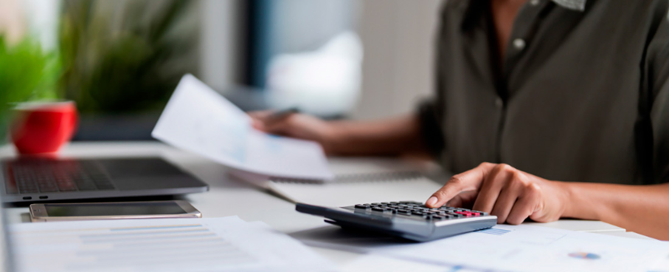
<question>Roughly how long would you say the calculator located at <403, 219> is?
A. 10.8 inches B. 6.6 inches</question>
<answer>B. 6.6 inches</answer>
<question>How far is the calculator located at <403, 219> from me, looking through this camera?
A. 17.5 inches B. 11.8 inches C. 26.1 inches D. 7.9 inches</question>
<answer>C. 26.1 inches</answer>
<question>Depth-wise, the white smartphone located at <112, 211> or the red mug located at <44, 126>: which comes first?
A. the red mug B. the white smartphone</question>
<answer>B. the white smartphone</answer>
<question>Is the white smartphone located at <112, 211> or the spiral notebook located at <353, 183> the larger object?
A. the spiral notebook B. the white smartphone</question>
<answer>A. the spiral notebook</answer>
<question>Test: the red mug located at <44, 126> width greater than 1.7 inches?
A. No B. Yes</question>
<answer>B. Yes</answer>
